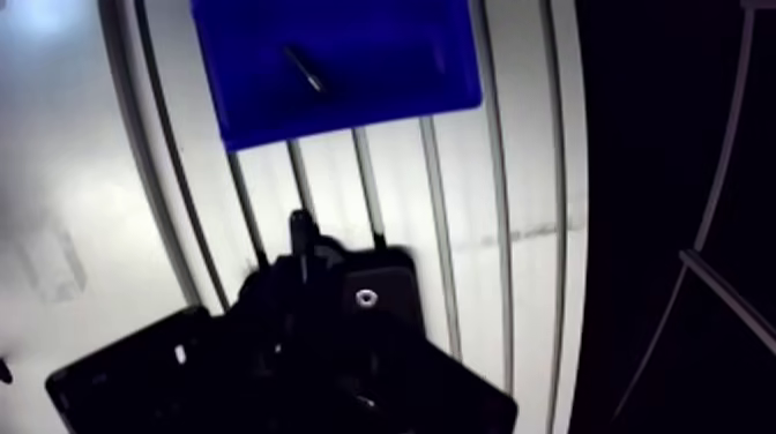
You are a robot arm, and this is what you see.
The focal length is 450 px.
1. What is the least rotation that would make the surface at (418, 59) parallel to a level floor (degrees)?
3 deg
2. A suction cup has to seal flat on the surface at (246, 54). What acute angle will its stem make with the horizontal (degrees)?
42 deg
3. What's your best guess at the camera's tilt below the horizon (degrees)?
68 deg
